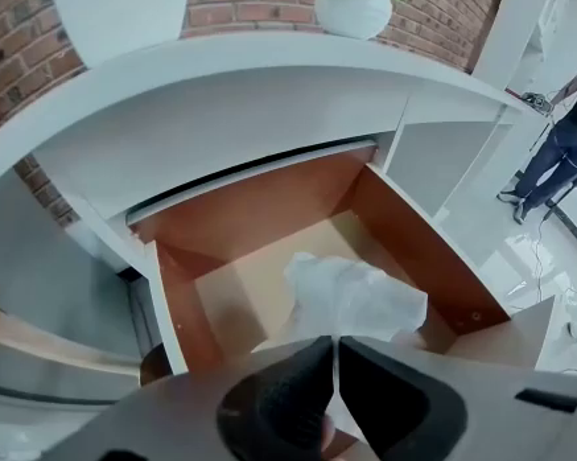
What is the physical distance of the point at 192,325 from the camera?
0.184 metres

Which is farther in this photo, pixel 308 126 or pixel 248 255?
pixel 248 255

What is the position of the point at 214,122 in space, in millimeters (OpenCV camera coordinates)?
(-49, -69, 122)

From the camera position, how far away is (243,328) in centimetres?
23.6

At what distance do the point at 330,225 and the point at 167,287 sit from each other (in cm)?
24.1

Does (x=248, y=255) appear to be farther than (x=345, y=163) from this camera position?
Yes

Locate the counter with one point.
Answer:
(214, 74)

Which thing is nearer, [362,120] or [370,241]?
[362,120]

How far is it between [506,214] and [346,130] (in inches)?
73.35

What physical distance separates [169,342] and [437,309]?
1.044 ft

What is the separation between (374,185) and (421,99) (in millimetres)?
131

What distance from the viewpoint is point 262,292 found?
26.1 centimetres

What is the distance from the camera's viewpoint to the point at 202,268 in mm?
266

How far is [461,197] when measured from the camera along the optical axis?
111.5 centimetres

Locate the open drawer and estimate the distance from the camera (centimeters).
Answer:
(427, 248), 21.4 centimeters

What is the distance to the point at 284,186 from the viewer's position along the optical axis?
0.758 feet

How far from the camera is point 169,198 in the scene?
17.6 centimetres

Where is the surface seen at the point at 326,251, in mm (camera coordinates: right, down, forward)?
(56, 32, 293)

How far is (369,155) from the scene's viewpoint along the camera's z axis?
0.838ft
